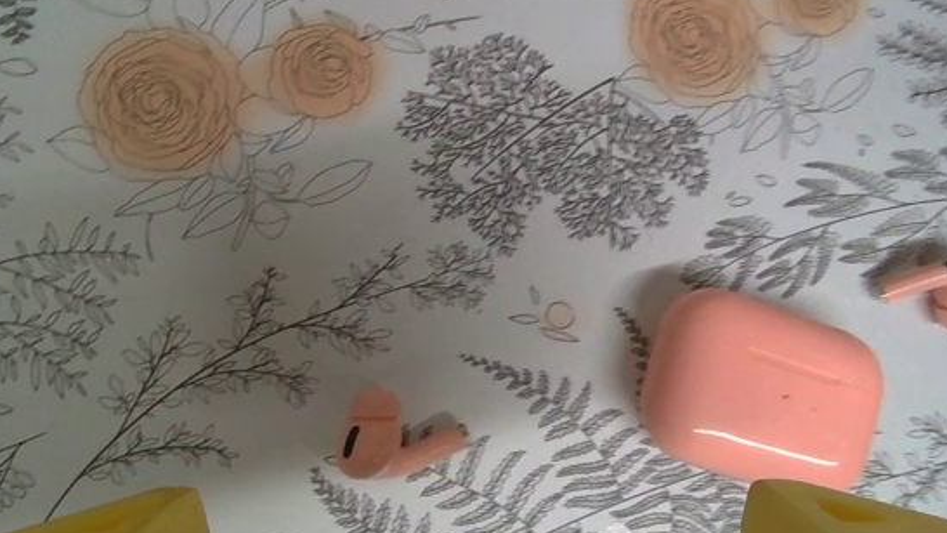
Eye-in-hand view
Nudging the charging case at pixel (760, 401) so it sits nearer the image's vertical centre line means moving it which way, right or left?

Left.

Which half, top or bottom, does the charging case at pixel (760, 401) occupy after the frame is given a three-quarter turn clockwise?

Top.

